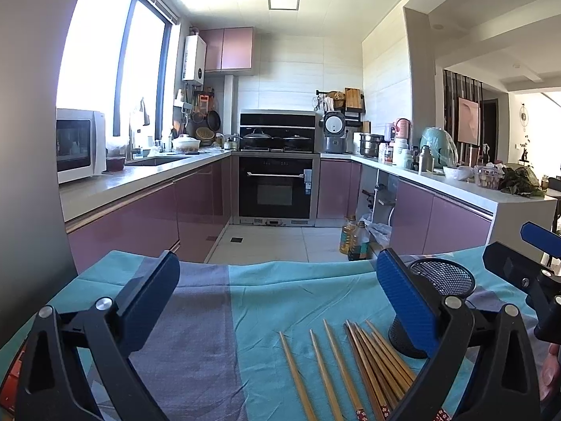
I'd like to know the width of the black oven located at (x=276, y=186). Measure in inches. That'd be about 29.6 in.
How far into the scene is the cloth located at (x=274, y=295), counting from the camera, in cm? Depth: 30.9 cm.
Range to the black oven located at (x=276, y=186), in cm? The camera is 251.7 cm from the black oven located at (x=276, y=186).
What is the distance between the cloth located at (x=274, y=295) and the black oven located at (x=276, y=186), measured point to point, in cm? 221.0 cm
